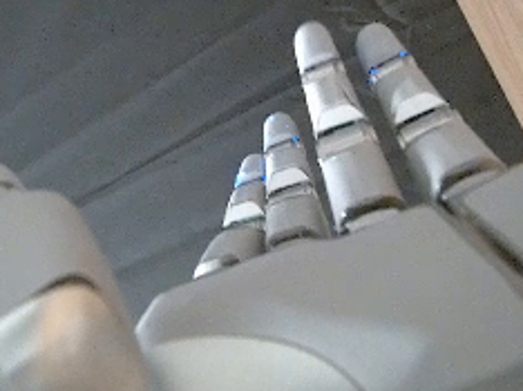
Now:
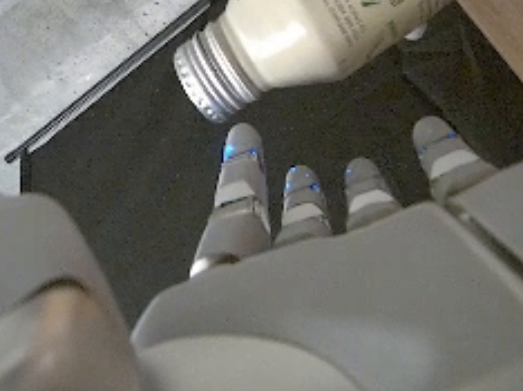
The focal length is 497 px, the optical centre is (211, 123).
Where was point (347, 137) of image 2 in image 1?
out of view
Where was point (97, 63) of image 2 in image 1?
out of view
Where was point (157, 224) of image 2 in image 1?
out of view
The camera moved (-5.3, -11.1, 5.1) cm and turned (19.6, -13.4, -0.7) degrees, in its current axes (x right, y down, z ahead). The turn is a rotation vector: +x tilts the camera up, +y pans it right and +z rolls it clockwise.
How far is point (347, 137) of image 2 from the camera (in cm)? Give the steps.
Same point in image 1: out of view, so can't triangulate
Depth by eye ~ 69.5 cm
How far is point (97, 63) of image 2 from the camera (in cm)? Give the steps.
Same point in image 1: out of view, so can't triangulate
Depth by eye ~ 114.4 cm
